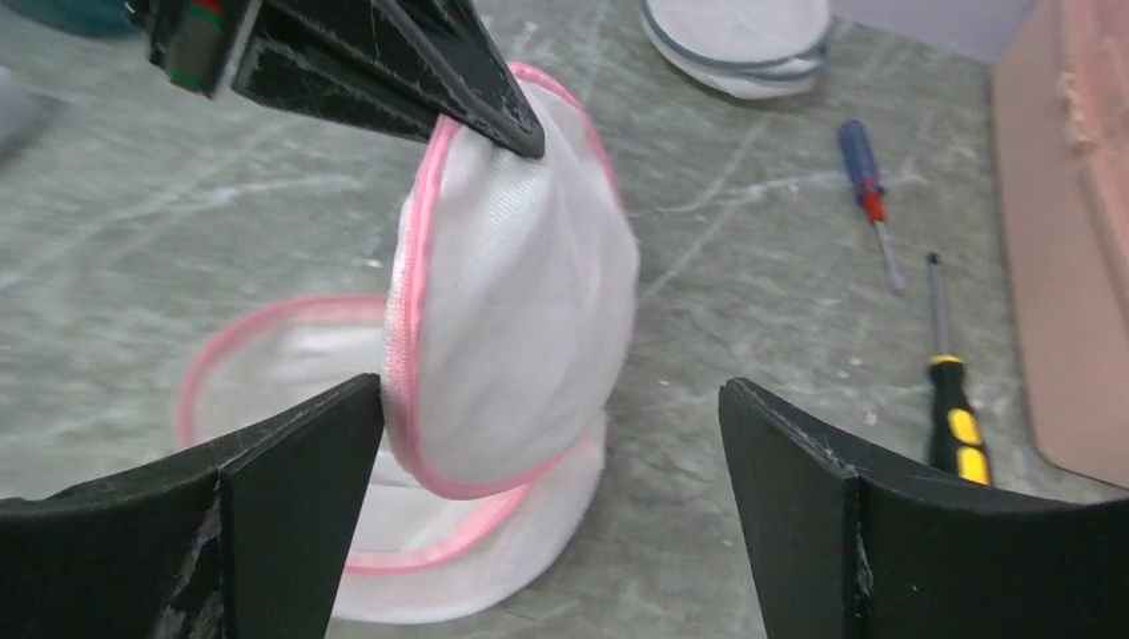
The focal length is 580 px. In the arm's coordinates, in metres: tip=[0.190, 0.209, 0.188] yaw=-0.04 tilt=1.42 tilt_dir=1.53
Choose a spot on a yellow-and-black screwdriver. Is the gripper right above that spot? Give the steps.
Yellow-and-black screwdriver: at (957, 451)
Going straight down, the gripper lands at: (552, 460)
Error right in the image ≈ 0.225 m
Error up in the image ≈ 0.040 m
Image right, in the arm's axes = (cos(yaw), sin(yaw)) = (cos(-0.04), sin(-0.04)) = (0.999, -0.040)
Image up, in the arm's axes = (-sin(yaw), cos(yaw)) = (0.040, 0.999)
Move = error right × image right + error up × image up = 0.225 × (0.999, -0.040) + 0.040 × (0.040, 0.999) = (0.226, 0.031) m
New position = tip + move = (0.190, 0.209) + (0.226, 0.031) = (0.416, 0.240) m
Distance to move = √(0.226² + 0.031²) = 0.228 m
Lined up (within 0.02 m)? 0.228 ≥ 0.02, so no
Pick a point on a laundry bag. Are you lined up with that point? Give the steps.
Laundry bag: at (746, 45)
Going straight down, the gripper lands at: (552, 460)
Error right in the image ≈ 0.149 m
Error up in the image ≈ 0.374 m
Image right, in the arm's axes = (cos(yaw), sin(yaw)) = (cos(-0.04), sin(-0.04)) = (0.999, -0.040)
Image up, in the arm's axes = (-sin(yaw), cos(yaw)) = (0.040, 0.999)
Move = error right × image right + error up × image up = 0.149 × (0.999, -0.040) + 0.374 × (0.040, 0.999) = (0.164, 0.368) m
New position = tip + move = (0.190, 0.209) + (0.164, 0.368) = (0.354, 0.577) m
Distance to move = √(0.164² + 0.368²) = 0.403 m
Lined up (within 0.02 m)? 0.403 ≥ 0.02, so no
